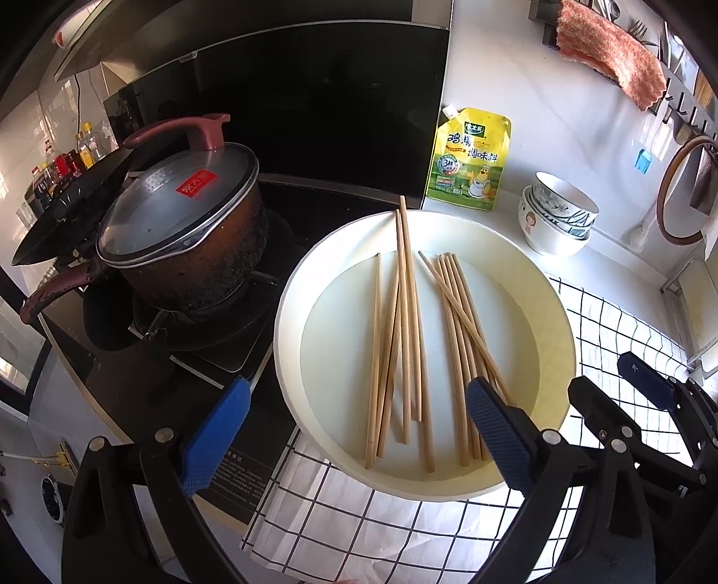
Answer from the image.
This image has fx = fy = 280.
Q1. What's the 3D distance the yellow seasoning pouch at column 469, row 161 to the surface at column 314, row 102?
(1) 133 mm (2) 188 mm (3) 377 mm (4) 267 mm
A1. 4

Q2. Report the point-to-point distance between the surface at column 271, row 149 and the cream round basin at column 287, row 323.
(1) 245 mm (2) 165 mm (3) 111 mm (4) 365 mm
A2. 4

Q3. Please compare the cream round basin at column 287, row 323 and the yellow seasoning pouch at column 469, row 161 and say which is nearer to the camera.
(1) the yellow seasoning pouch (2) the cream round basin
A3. 2

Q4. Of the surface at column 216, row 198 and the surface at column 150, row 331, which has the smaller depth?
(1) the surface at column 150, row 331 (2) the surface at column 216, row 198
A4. 2

